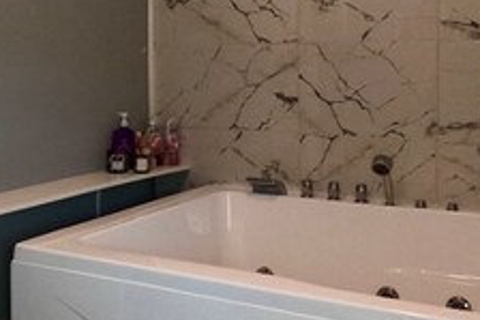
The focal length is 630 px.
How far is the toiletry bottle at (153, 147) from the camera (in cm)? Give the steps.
Endpoints: (152, 116), (153, 170)
True size ≈ 24.4 cm
Apparent size = √((153 - 152)² + (170 - 116)²) = 54 px
Depth = focal length · true size / apparent size = 630 · 24.4 / 54 = 284.7 cm
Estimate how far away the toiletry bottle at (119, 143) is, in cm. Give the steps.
Endpoints: (123, 112), (121, 174)
True size ≈ 27.0 cm
Apparent size = √((123 - 121)² + (174 - 112)²) = 62 px
Depth = focal length · true size / apparent size = 630 · 27.0 / 62 = 274.4 cm
